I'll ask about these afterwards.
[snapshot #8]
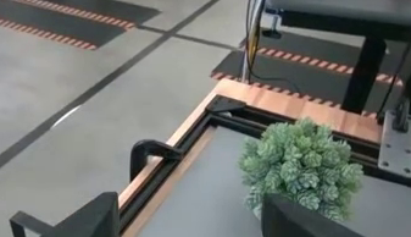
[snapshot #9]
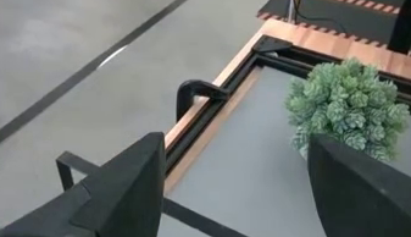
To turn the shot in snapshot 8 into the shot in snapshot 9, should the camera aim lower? yes
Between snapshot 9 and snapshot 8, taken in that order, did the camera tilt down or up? up
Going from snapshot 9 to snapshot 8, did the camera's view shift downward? no
